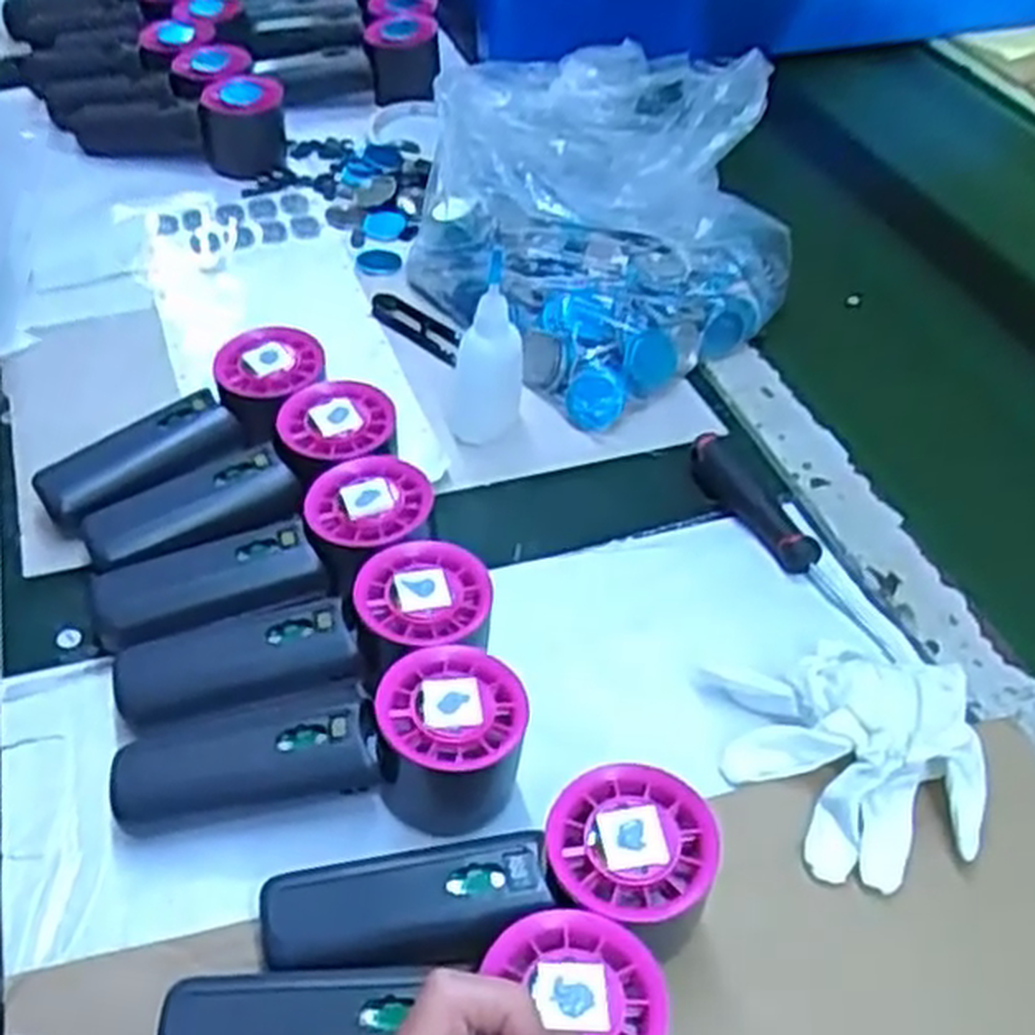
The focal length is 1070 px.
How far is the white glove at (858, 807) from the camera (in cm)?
42.9
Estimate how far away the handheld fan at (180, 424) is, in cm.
54.3
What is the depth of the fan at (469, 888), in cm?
37.2
